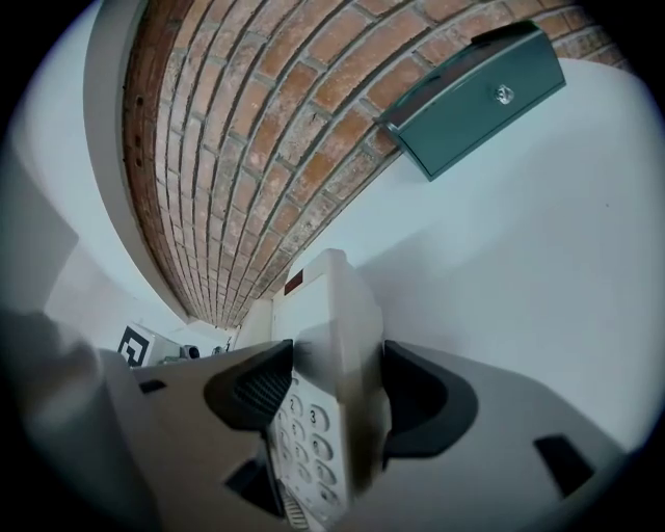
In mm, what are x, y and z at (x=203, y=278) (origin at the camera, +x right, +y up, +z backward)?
(-746, -73, -739)

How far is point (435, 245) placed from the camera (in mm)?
127

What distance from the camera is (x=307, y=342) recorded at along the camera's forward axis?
91 mm

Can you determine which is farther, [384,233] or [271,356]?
[384,233]

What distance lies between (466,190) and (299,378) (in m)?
0.20

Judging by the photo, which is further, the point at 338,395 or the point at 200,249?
the point at 200,249

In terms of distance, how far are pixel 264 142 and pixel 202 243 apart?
0.48 m

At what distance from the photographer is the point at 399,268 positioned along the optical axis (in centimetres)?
15.3

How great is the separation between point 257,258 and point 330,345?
53.9 centimetres

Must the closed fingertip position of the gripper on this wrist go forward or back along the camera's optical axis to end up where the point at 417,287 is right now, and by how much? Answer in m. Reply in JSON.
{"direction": "forward", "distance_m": 0.021}

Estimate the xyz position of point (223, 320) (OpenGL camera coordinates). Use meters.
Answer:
(-1.178, -0.579, -1.424)

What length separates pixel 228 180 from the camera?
1.016 ft

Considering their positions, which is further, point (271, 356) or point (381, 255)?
point (381, 255)

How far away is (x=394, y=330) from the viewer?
0.424 feet

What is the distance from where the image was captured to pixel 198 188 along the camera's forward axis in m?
0.33

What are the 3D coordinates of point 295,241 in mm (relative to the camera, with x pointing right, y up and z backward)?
(-114, 72, -450)

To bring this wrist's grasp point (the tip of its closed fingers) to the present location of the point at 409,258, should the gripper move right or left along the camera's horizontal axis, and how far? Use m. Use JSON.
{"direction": "right", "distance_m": 0.081}

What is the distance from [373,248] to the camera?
7.95 inches

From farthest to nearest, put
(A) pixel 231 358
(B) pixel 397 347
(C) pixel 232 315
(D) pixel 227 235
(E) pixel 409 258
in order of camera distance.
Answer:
(C) pixel 232 315
(D) pixel 227 235
(E) pixel 409 258
(B) pixel 397 347
(A) pixel 231 358

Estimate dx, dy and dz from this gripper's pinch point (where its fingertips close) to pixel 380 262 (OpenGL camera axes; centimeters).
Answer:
(6.1, 5.7, -7.4)

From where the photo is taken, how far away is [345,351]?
0.238 ft

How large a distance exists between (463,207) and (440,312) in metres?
0.10

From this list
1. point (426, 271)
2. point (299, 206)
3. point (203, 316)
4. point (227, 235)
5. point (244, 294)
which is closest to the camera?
point (426, 271)

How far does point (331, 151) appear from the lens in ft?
0.84

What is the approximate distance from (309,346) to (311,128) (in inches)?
12.78

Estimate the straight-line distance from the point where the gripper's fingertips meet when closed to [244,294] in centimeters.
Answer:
85.6

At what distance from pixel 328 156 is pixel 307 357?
31.8 cm
